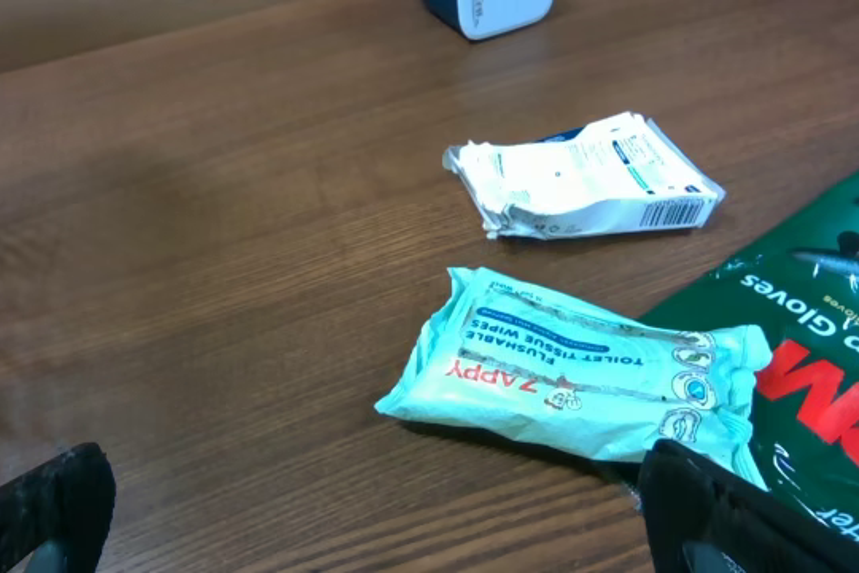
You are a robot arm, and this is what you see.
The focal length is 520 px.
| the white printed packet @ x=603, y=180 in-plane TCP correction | right 11.3 centimeters, up 0.6 centimeters |
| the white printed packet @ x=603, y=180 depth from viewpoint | 26.1 centimeters |
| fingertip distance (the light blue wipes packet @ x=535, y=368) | 10.4 centimeters |
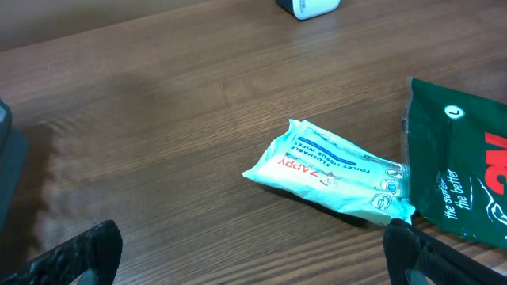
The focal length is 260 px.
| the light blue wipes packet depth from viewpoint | 19.4 centimeters |
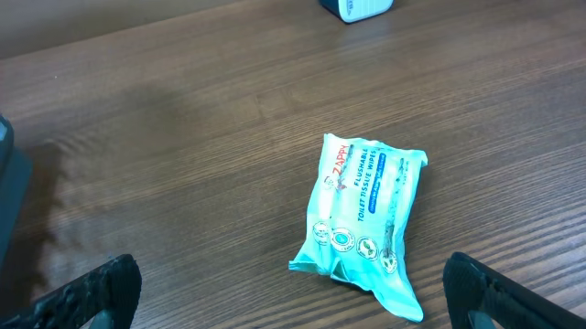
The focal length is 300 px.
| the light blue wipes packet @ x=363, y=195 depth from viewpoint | 19.1 centimeters |
